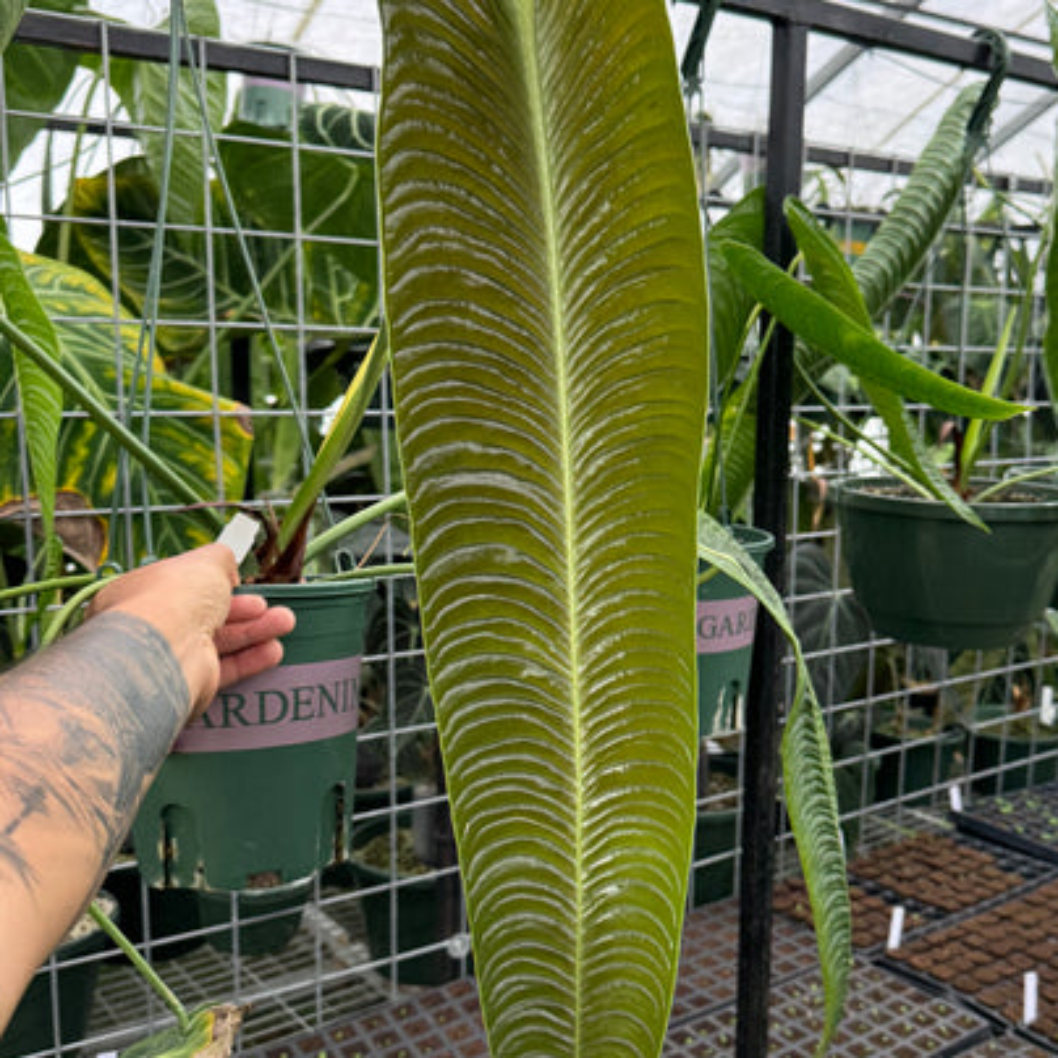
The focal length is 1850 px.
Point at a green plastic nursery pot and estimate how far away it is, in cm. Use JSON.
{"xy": [265, 758], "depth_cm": 154.2}
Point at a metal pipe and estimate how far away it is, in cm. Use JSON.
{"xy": [763, 661], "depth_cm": 174.9}
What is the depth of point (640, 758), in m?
0.966
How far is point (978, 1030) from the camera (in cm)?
237.9
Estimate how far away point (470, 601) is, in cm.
94.5
